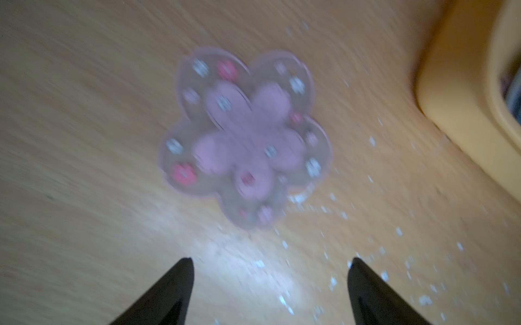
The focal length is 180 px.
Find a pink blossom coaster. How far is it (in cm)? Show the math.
Position in the image: (247, 146)
Endpoints: (182, 121), (332, 155)
Apparent size = √((332 − 182)² + (155 − 121)²) = 154 px
Actual size ≈ 14.6 cm
Distance from the camera = focal length × actual size ÷ apparent size = 180 × 14.6 ÷ 154 = 17.1 cm
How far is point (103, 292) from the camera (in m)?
0.156
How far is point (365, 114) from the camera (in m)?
0.192
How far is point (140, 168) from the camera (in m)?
0.154
